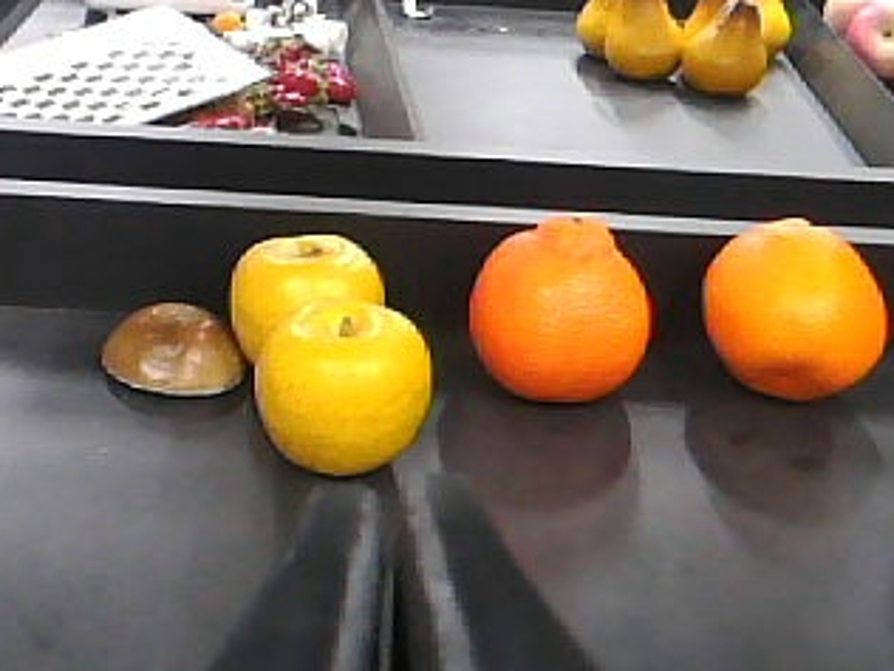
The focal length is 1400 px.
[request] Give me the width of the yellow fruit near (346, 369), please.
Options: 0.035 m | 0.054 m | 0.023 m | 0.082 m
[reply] 0.082 m
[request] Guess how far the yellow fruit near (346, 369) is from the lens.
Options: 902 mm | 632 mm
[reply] 632 mm
